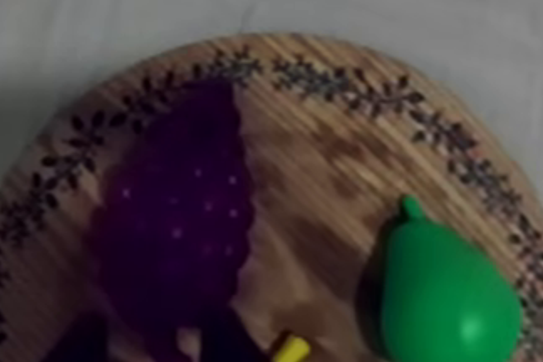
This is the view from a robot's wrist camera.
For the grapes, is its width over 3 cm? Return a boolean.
true

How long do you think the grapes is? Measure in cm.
~9.6 cm

